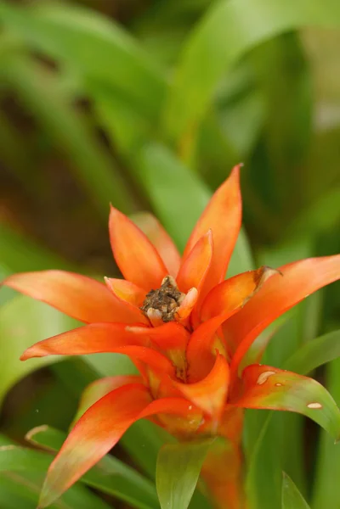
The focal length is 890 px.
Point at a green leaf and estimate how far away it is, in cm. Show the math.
Pixel: (180, 199)
Edge pixels: (141, 150), (243, 271)
Size in pixels = √((243 − 141)² + (271 − 150)²) = 158 px
Real size ≈ 8.8 cm
Depth = focal length × real size ÷ size in pixels = 890 × 8.8 ÷ 158 = 49.6 cm
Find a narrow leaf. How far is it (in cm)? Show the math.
Pixel: (291, 495)
Edge pixels: (283, 474), (298, 508)
Size in pixels = √((298 − 283)² + (508 − 474)²) = 37 px
Real size ≈ 1.4 cm
Depth = focal length × real size ÷ size in pixels = 890 × 1.4 ÷ 37 = 33.7 cm
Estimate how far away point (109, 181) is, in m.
0.66
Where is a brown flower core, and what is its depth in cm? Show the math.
Pixel: (164, 299)
Edge pixels: (146, 316), (176, 284)
Size in pixels = √((176 − 146)² + (316 − 284)²) = 44 px
Real size ≈ 1.5 cm
Depth = focal length × real size ÷ size in pixels = 890 × 1.5 ÷ 44 = 30.3 cm
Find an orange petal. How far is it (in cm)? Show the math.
Pixel: (104, 434)
Edge pixels: (39, 504), (182, 399)
Size in pixels = √((182 − 39)² + (504 − 399)²) = 177 px
Real size ≈ 6.4 cm
Depth = focal length × real size ÷ size in pixels = 890 × 6.4 ÷ 177 = 32.2 cm
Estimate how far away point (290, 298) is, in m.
0.33
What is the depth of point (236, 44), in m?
0.50
